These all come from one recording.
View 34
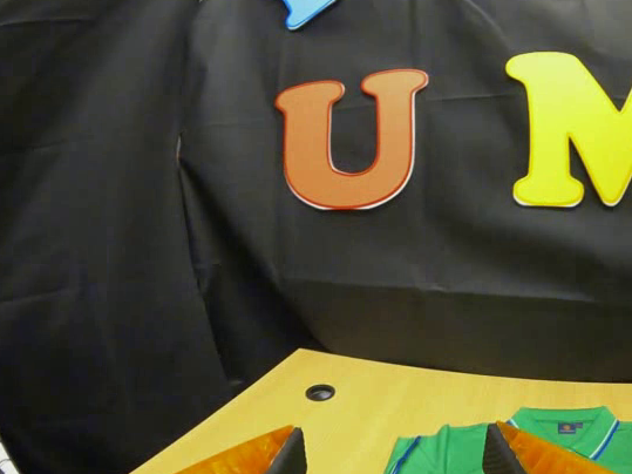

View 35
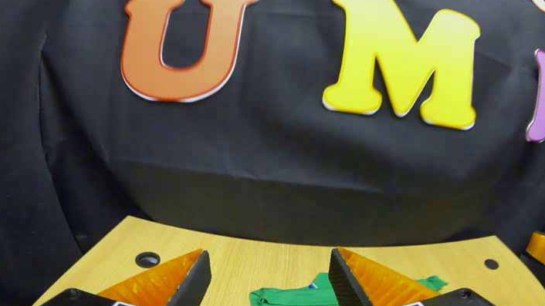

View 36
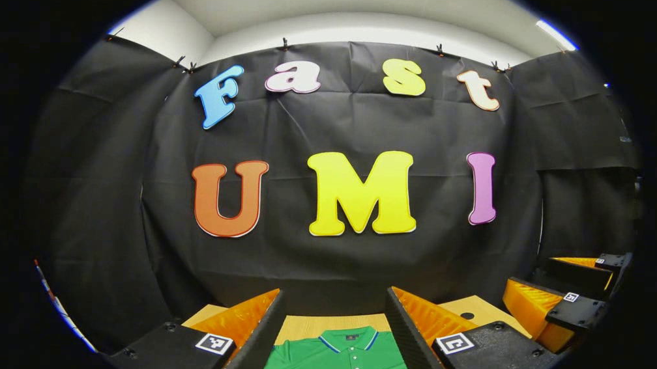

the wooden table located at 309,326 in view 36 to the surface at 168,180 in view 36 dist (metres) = 0.799
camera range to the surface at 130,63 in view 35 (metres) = 0.436
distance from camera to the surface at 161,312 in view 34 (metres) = 0.776
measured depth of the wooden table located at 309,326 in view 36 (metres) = 0.500
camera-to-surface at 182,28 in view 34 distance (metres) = 0.806
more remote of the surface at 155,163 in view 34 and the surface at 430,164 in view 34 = surface at 155,163 in view 34
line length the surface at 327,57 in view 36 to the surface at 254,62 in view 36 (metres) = 0.342
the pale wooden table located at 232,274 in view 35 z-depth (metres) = 0.399
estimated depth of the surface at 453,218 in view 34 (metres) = 0.572
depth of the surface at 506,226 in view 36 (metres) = 0.563
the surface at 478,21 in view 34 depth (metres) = 0.515
